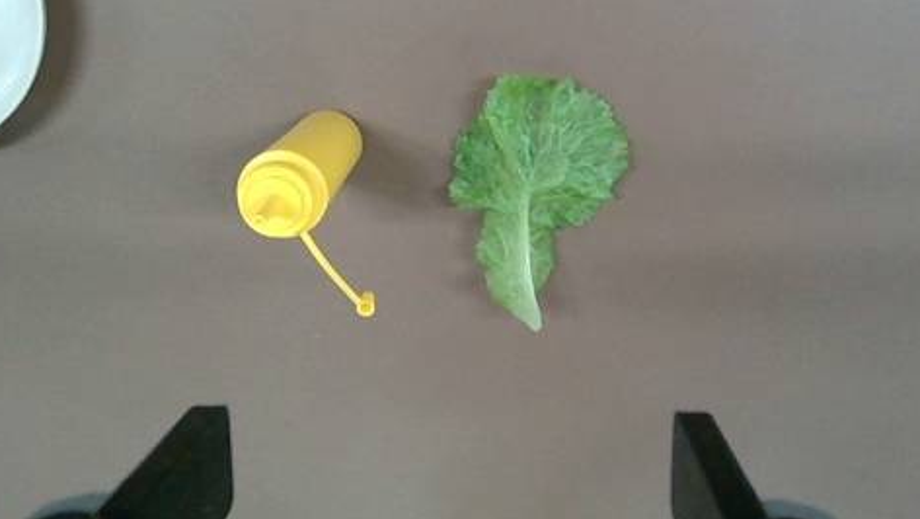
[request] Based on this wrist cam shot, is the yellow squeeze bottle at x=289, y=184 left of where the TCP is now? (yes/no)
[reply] yes
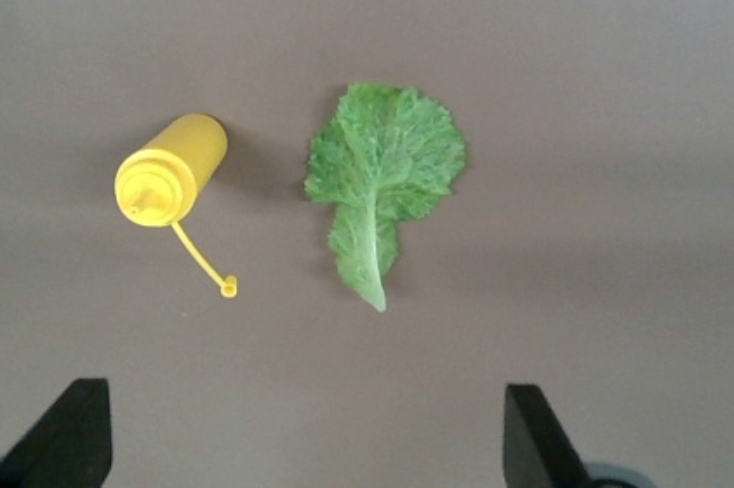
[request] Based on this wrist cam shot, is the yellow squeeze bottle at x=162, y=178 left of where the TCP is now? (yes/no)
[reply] yes
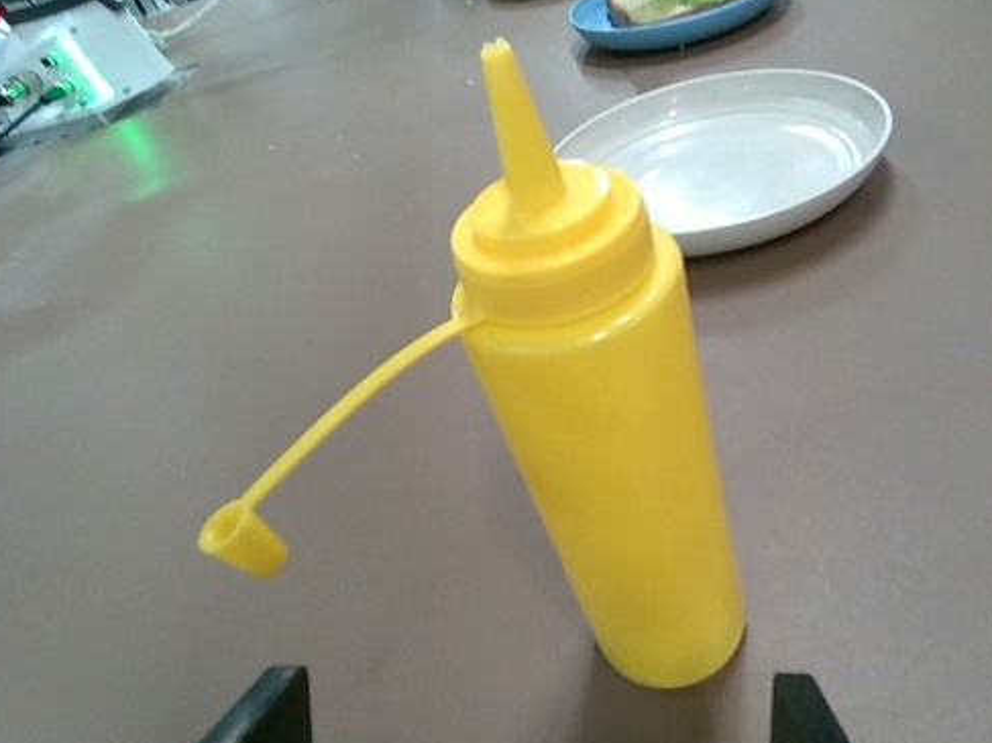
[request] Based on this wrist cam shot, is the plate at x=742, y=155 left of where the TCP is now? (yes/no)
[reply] no
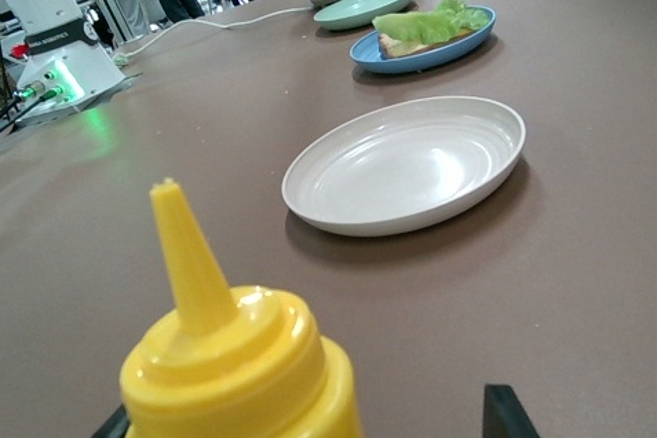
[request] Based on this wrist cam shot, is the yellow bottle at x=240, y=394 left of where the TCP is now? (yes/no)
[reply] yes
